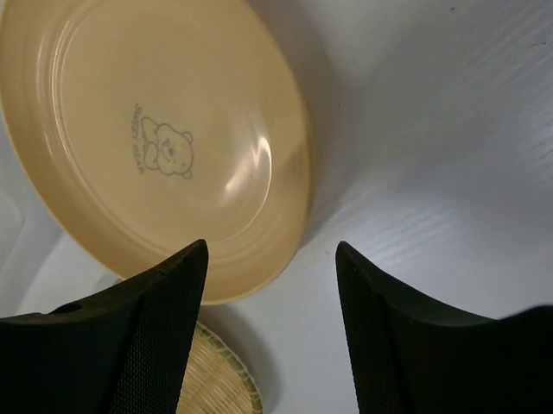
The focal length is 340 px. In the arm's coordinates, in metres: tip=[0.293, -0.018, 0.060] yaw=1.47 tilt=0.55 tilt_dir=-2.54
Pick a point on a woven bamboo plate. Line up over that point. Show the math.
Woven bamboo plate: at (218, 385)
Where the gripper would land: (297, 213)
Gap right in the picture ~ -0.068 m
Gap up in the picture ~ -0.178 m
Picture right, in the arm's axes = (cos(yaw), sin(yaw)) = (cos(1.47), sin(1.47)) = (0.101, 0.995)
Picture up, in the arm's axes = (-sin(yaw), cos(yaw)) = (-0.995, 0.101)
Move = gap right * picture right + gap up * picture up = -0.068 * (0.101, 0.995) + (-0.178) * (-0.995, 0.101) = (0.170, -0.086) m
New position = tip + move = (0.293, -0.018) + (0.170, -0.086) = (0.463, -0.104) m
Length of the move = sqrt(0.170**2 + (-0.086)**2) = 0.191 m
Lined up before the move (within 0.02 m)? 0.191 >= 0.02, so no
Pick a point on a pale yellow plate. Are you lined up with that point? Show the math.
Pale yellow plate: at (154, 112)
Where the gripper would land: (297, 213)
Gap right in the picture ~ -0.091 m
Gap up in the picture ~ 0.045 m
Picture right, in the arm's axes = (cos(yaw), sin(yaw)) = (cos(1.47), sin(1.47)) = (0.101, 0.995)
Picture up, in the arm's axes = (-sin(yaw), cos(yaw)) = (-0.995, 0.101)
Move = gap right * picture right + gap up * picture up = -0.091 * (0.101, 0.995) + 0.045 * (-0.995, 0.101) = (-0.054, -0.086) m
New position = tip + move = (0.293, -0.018) + (-0.054, -0.086) = (0.239, -0.104) m
Length of the move = sqrt((-0.054)**2 + (-0.086)**2) = 0.102 m
Lined up (within 0.02 m)? 0.102 >= 0.02, so no
